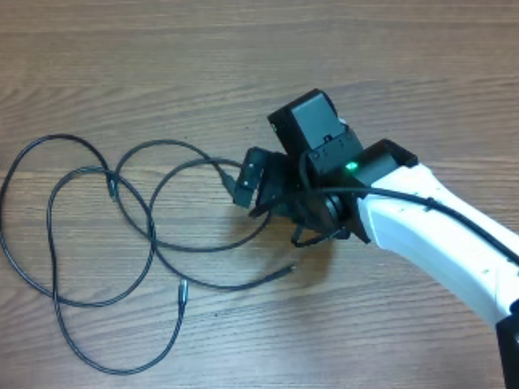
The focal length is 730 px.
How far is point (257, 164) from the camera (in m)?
0.81
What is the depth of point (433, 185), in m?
0.58
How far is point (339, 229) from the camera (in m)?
0.81
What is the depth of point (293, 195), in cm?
76.4
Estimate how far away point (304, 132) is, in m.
0.68
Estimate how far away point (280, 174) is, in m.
0.80
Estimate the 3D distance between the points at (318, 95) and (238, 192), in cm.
17.4
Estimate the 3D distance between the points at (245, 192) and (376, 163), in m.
0.22
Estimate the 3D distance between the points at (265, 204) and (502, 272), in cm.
33.3
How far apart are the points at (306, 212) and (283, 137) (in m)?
0.09
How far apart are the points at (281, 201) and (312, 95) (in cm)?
15.4
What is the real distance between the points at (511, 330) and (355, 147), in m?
0.27
